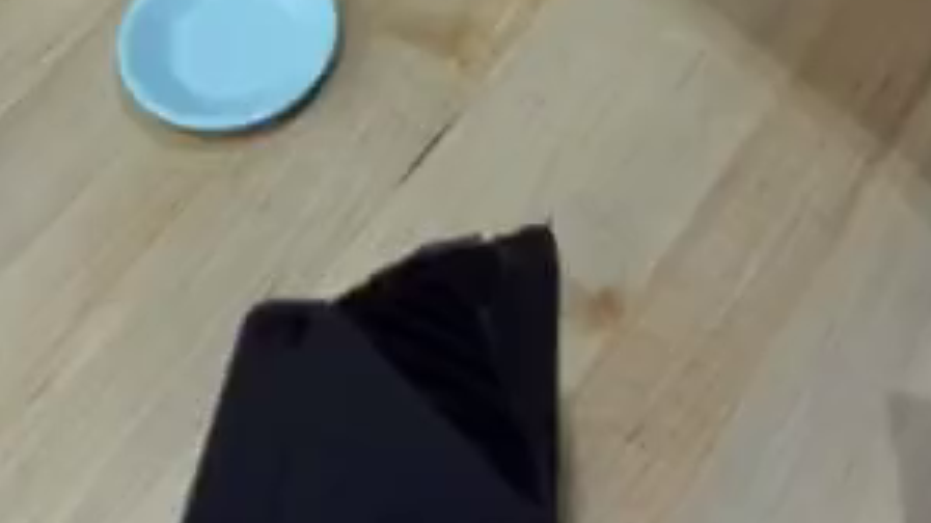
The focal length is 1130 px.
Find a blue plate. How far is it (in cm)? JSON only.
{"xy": [235, 23], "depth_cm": 42.2}
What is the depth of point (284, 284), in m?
0.377
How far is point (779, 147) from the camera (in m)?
0.398
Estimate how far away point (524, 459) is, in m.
0.123
